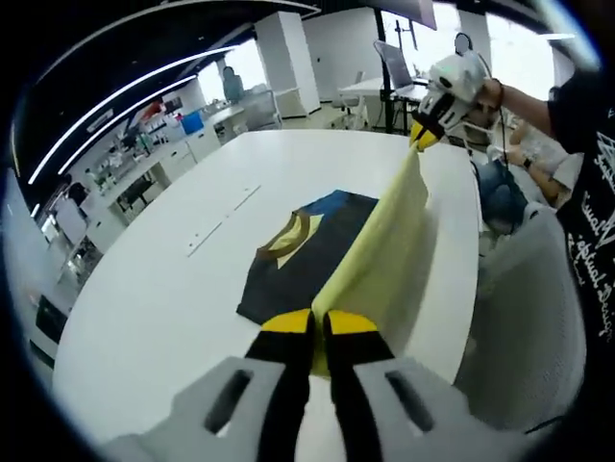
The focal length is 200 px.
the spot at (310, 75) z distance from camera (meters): 3.659
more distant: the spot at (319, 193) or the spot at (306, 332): spot at (319, 193)
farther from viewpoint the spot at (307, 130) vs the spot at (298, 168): spot at (307, 130)
